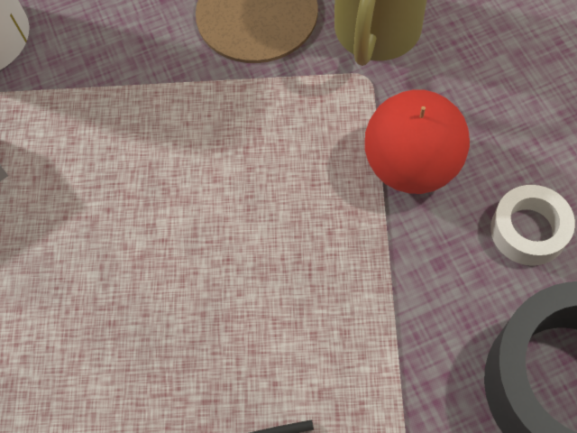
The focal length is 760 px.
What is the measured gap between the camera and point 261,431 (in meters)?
0.47

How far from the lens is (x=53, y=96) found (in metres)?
0.58

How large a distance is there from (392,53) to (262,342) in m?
0.24

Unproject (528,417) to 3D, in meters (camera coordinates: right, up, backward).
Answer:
(0.134, -0.112, -0.424)

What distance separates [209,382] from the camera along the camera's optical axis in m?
0.49

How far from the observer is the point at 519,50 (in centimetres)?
58.4

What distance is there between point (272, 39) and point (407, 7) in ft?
0.37

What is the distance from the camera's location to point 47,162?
1.840 ft

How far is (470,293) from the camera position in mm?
505

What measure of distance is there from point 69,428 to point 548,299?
30.5 centimetres

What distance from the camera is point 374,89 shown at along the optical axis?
57.5 centimetres

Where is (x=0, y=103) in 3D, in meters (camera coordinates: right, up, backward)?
(-0.220, 0.087, -0.585)

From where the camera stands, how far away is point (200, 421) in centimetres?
47.8

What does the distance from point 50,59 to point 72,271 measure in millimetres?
184

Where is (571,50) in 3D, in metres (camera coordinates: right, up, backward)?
(0.216, 0.127, -0.581)

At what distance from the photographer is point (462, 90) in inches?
22.48
